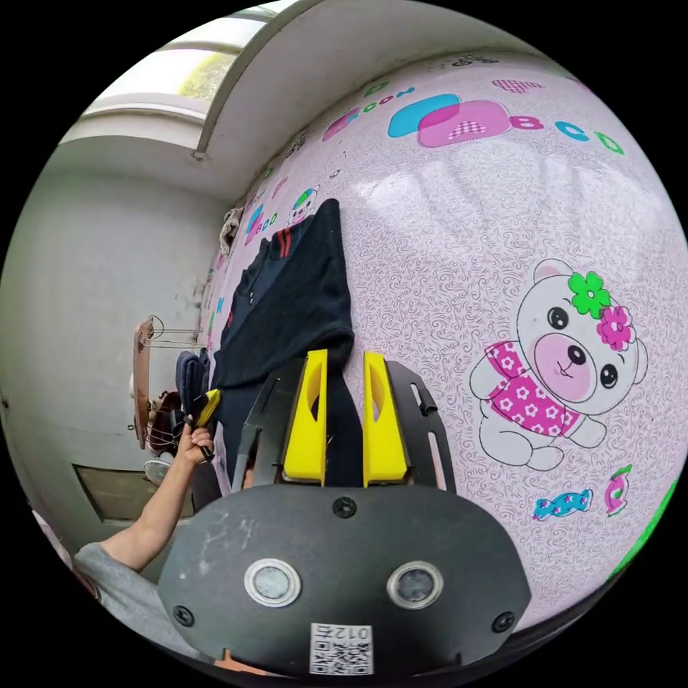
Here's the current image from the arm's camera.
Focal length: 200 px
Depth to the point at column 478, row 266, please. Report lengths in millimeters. Roughly 194 millimeters from the viewpoint.
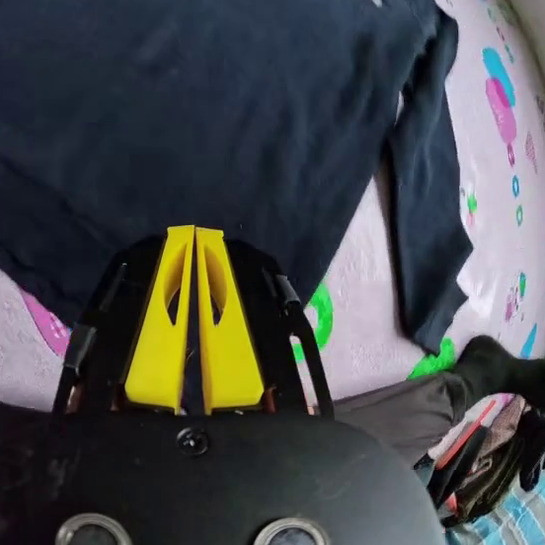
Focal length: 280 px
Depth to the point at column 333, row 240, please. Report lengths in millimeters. Roughly 414 millimeters from the viewpoint.
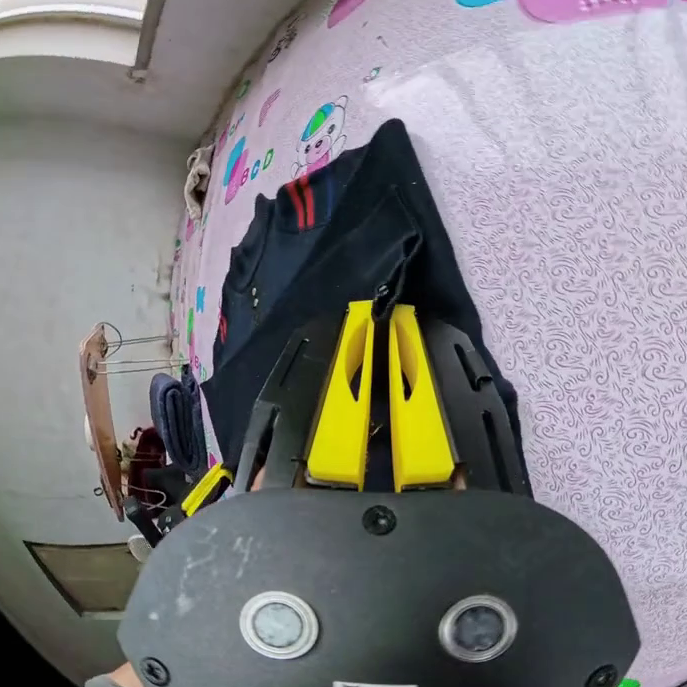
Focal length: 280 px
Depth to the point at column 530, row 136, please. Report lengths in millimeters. Roughly 175 millimeters from the viewpoint.
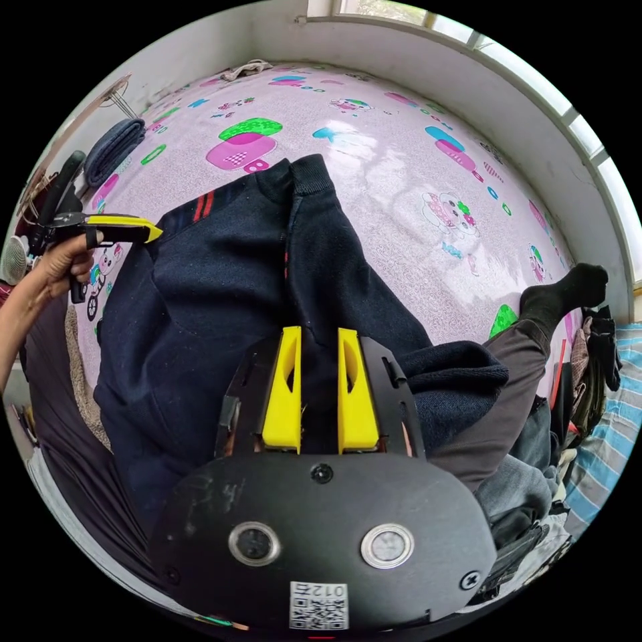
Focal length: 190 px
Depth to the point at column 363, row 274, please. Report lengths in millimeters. Roughly 316 millimeters from the viewpoint.
